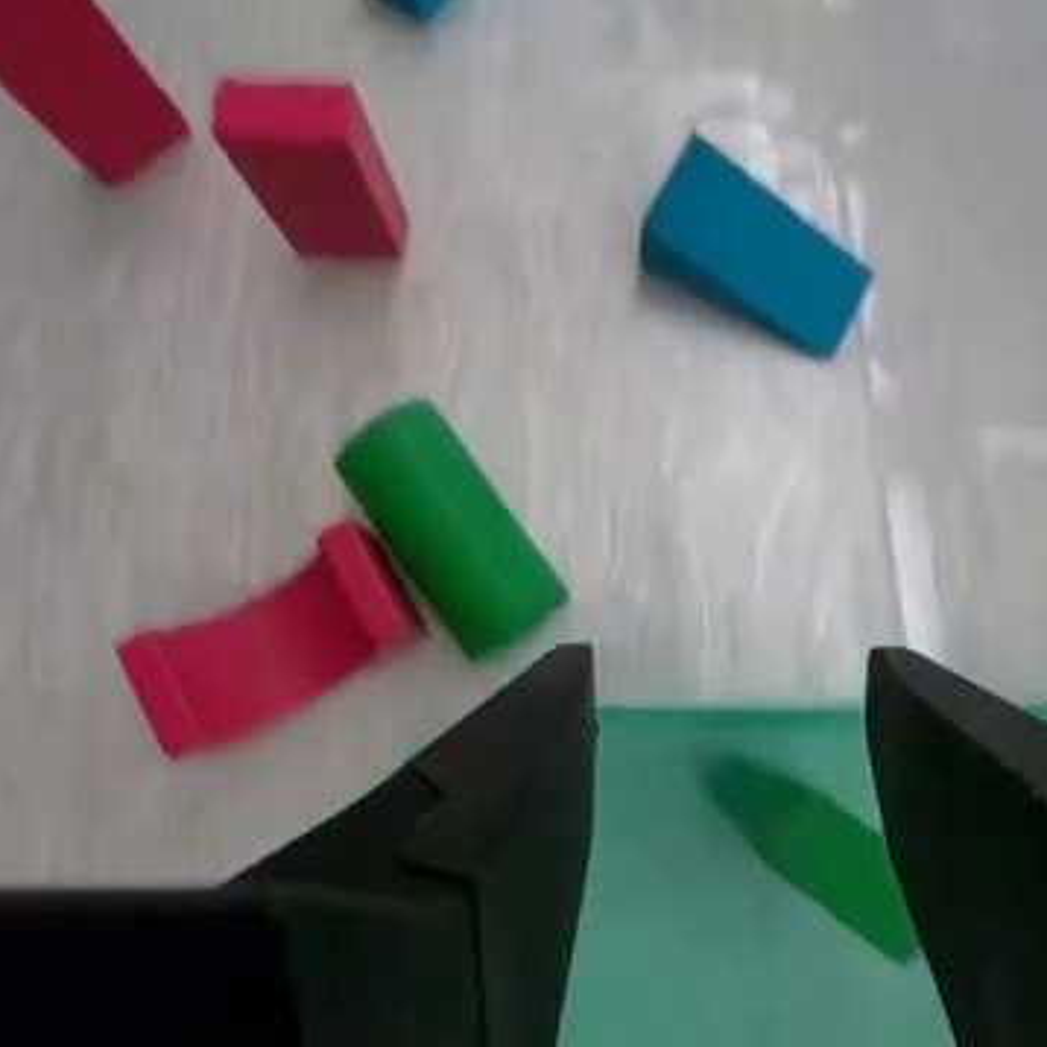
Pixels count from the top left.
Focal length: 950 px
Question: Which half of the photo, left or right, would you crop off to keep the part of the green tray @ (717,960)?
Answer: left

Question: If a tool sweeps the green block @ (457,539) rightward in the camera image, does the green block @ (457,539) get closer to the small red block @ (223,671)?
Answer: no

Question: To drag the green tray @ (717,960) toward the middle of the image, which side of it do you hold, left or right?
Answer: left

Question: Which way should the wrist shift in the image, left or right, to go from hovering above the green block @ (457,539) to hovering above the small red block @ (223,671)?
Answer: left

